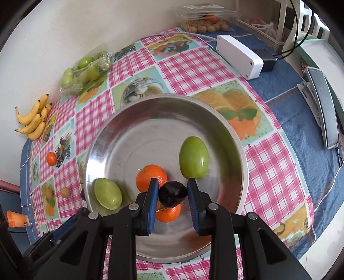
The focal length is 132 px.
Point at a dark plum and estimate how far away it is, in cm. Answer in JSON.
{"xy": [172, 193], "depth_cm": 11.4}
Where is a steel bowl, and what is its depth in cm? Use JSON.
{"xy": [150, 112], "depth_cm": 20.4}
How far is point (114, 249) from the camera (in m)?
0.043
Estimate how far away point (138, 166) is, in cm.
19.8
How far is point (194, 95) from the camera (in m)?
0.211
